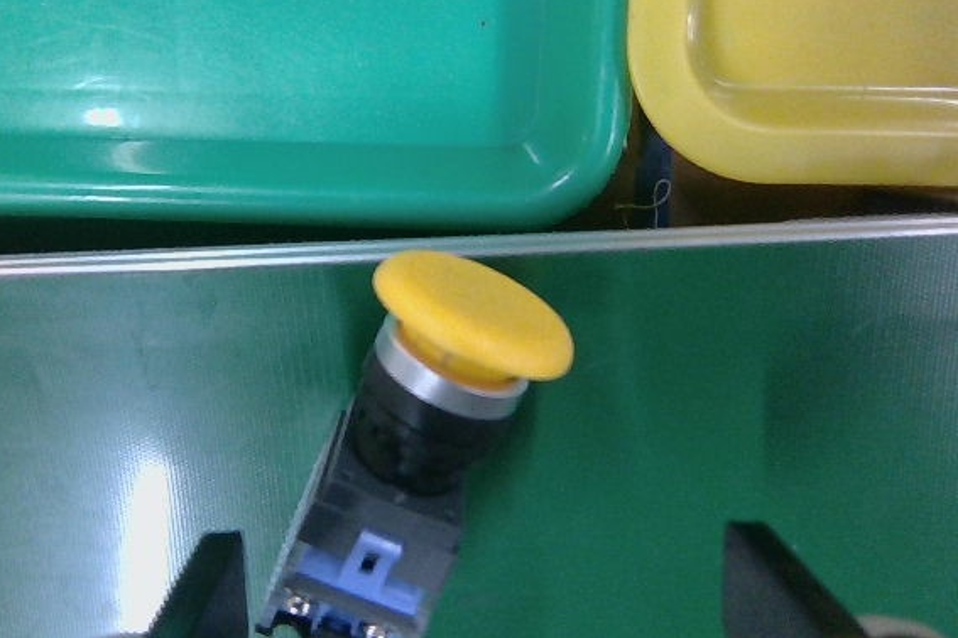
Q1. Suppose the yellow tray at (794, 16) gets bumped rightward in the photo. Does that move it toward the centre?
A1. no

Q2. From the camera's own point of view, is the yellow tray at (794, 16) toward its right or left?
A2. right

